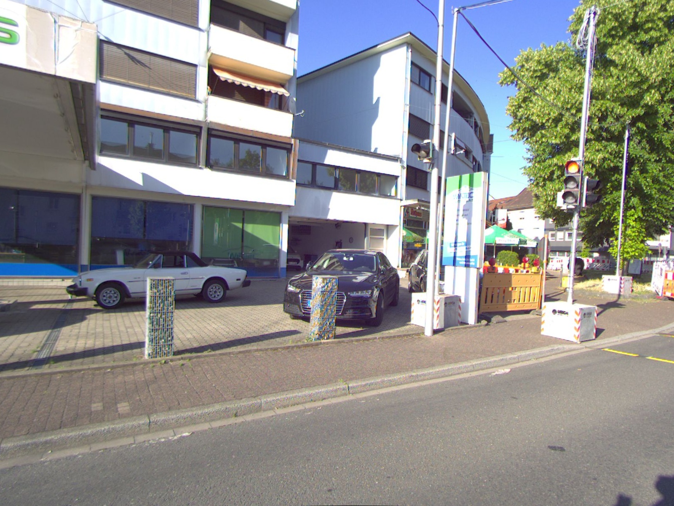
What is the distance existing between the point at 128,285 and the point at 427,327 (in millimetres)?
6813

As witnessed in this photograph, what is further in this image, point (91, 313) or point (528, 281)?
point (528, 281)

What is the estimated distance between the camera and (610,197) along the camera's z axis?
16223 millimetres

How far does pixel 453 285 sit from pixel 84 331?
22.5 ft

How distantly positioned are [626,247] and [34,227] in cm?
2169

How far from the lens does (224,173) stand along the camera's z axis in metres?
16.3

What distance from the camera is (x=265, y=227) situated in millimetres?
18071

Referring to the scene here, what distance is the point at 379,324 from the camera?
7.98m

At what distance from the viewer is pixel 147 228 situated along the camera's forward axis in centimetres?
1579

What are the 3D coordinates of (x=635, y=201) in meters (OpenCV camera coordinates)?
(11.73, -1.93, 15.78)

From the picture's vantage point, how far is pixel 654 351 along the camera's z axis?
21.6 feet

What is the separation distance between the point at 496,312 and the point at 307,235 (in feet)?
58.1

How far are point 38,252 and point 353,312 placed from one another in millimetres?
12245

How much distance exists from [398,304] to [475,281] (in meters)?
2.02

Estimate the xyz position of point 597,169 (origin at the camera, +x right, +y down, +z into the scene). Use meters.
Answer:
(10.54, -3.22, 16.31)

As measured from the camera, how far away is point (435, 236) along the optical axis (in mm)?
8215

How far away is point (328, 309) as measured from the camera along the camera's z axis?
650 centimetres

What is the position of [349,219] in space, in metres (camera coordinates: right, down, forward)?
(0.73, -1.82, 23.87)

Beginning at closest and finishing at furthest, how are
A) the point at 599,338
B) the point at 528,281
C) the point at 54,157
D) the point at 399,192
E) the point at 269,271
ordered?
the point at 599,338, the point at 528,281, the point at 54,157, the point at 269,271, the point at 399,192

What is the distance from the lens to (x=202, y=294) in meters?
10.5

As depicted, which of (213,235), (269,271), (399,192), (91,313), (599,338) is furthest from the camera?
(399,192)

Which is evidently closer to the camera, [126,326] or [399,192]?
[126,326]

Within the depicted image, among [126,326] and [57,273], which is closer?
[126,326]
